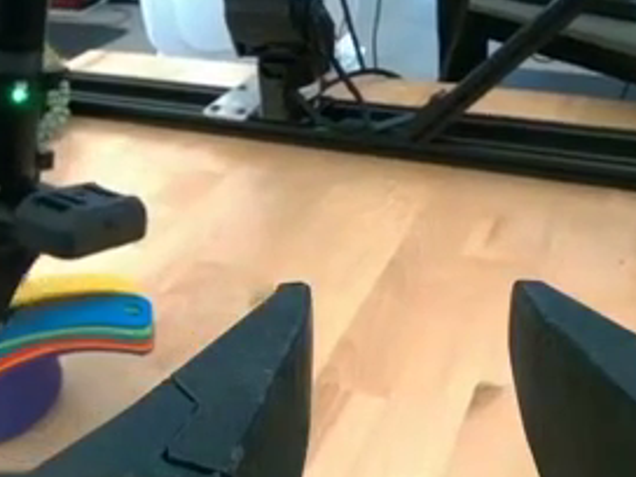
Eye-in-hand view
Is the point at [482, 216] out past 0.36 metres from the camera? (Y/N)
Y
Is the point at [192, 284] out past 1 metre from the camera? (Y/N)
N
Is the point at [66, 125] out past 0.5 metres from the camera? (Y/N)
Y
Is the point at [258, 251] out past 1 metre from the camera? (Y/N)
N
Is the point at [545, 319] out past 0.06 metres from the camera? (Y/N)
Y
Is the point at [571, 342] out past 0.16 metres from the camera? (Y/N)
N
